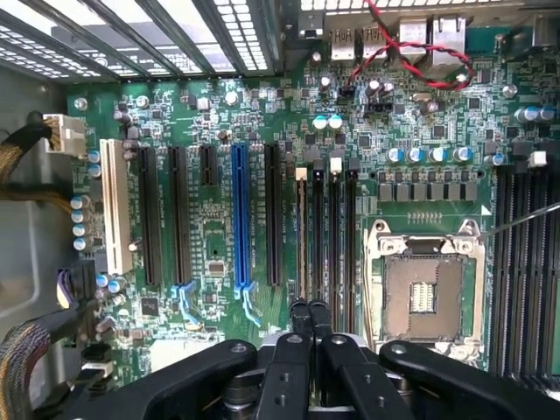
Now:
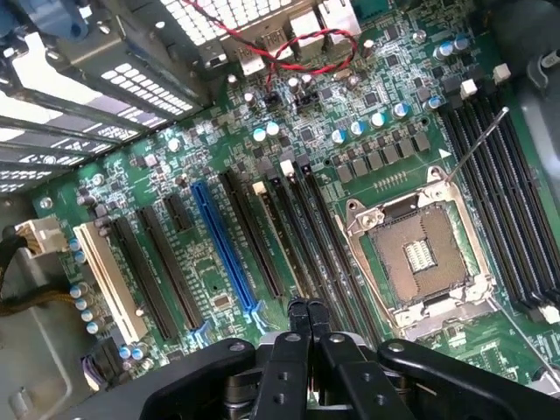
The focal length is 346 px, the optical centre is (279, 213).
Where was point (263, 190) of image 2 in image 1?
[304, 177]
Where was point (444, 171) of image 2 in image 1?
[479, 229]
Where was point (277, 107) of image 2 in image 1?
[347, 103]
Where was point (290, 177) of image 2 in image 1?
[334, 175]
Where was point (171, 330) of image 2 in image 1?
[157, 277]
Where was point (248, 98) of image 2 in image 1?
[324, 82]
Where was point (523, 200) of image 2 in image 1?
[540, 285]
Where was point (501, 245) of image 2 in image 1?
[502, 318]
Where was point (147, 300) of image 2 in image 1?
[145, 238]
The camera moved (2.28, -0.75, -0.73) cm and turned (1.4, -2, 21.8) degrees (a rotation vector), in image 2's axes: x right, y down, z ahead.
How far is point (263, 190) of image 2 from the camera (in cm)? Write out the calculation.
Match in image 1: (304, 177)
Lens distortion: small
With the camera's turn undone = (304, 177) rotated by (-1.4, 2, -21.8) degrees = (302, 176)
Shift in x = 302 - 263 = 39 px
Pixels from centre = 302 - 279 = 23 px
Depth = (focal length × move right - pixels from centre × move ahead) / shift = (346 × 2.28 - 23 × (-0.73)) / 39 = (788.88 - (-16.79)) / 39 = 805.67 / 39 = 20.7 cm
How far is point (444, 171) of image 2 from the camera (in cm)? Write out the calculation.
Match in image 1: (479, 229)
Lens distortion: small
With the camera's turn undone = (479, 229) rotated by (-1.4, 2, -21.8) degrees = (488, 158)
Shift in x = 488 - 444 = 44 px
Pixels from centre = 488 - 279 = 209 px
Depth = (focal length × move right - pixels from centre × move ahead) / shift = (346 × 2.28 - 209 × (-0.73)) / 44 = (788.88 - (-152.57)) / 44 = 941.45 / 44 = 21.4 cm
